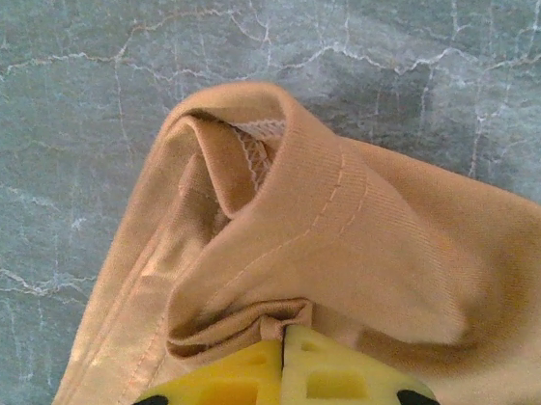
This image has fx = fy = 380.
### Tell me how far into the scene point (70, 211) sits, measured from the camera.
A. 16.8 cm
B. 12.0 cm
B. 12.0 cm

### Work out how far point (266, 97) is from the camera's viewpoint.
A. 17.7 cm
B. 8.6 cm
B. 8.6 cm

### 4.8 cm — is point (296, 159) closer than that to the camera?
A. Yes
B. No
B. No

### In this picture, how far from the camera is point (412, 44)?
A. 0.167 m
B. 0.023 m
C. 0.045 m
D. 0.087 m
D. 0.087 m

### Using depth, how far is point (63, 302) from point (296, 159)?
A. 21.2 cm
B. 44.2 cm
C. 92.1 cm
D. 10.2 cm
D. 10.2 cm

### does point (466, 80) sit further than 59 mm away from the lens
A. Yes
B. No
A. Yes

